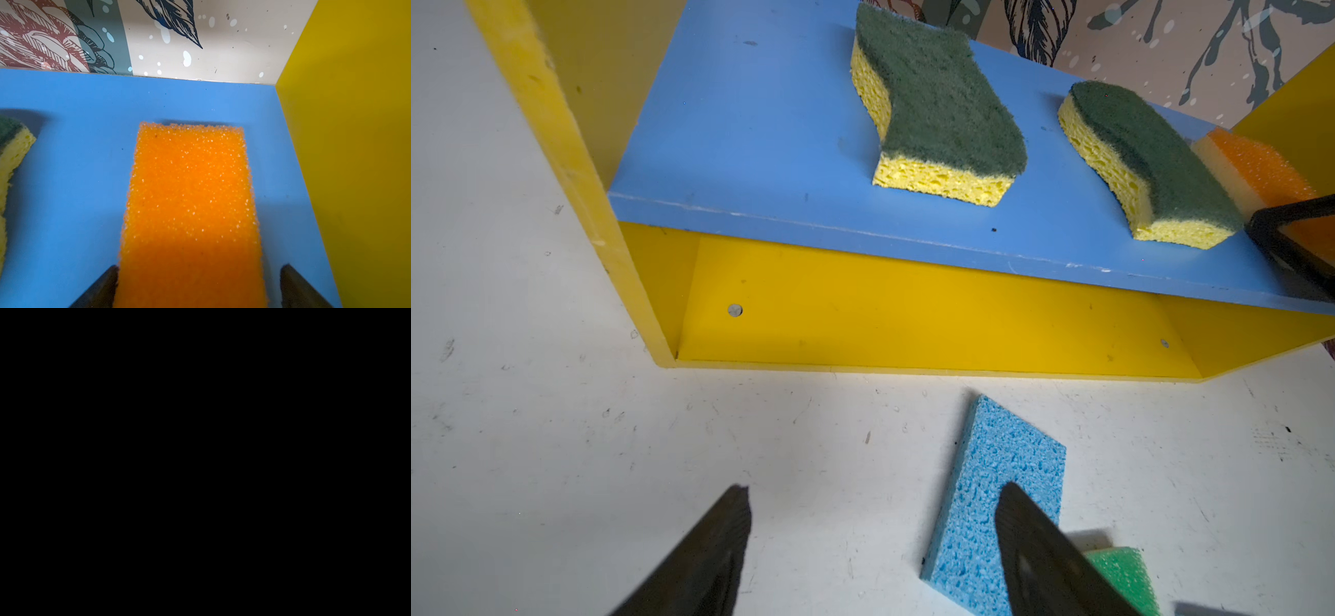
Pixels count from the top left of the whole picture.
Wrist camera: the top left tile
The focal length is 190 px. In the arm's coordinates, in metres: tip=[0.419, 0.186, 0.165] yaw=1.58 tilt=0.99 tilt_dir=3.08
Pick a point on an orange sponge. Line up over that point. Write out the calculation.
Orange sponge: at (188, 205)
Spot straight below the gripper: (199, 272)
Offset right in the picture ≈ -0.007 m
Offset up in the picture ≈ 0.029 m
Picture right, in the arm's axes = (cos(yaw), sin(yaw)) = (cos(1.58), sin(1.58)) = (-0.009, 1.000)
Picture up, in the arm's axes = (-sin(yaw), cos(yaw)) = (-1.000, -0.009)
Move = offset right · picture right + offset up · picture up = -0.007 · (-0.009, 1.000) + 0.029 · (-1.000, -0.009) = (-0.029, -0.007) m
Goal = tip + move = (0.419, 0.186) + (-0.029, -0.007) = (0.390, 0.179) m
Distance to move = √((-0.029)² + (-0.007)²) = 0.030 m
Lined up before the move (within 0.02 m)? 0.030 ≥ 0.02, so no
